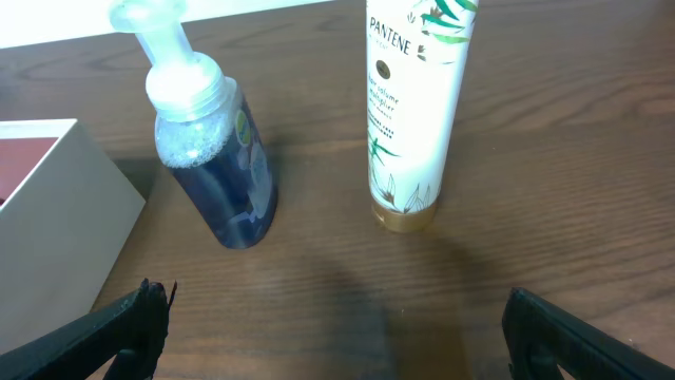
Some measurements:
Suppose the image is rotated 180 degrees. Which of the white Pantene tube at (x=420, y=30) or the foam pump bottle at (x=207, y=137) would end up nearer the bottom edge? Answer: the white Pantene tube
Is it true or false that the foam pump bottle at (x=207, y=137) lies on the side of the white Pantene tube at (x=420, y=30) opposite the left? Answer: false
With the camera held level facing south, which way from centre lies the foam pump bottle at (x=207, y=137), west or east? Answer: east
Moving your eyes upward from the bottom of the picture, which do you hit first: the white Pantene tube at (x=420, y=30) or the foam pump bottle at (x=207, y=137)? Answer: the foam pump bottle
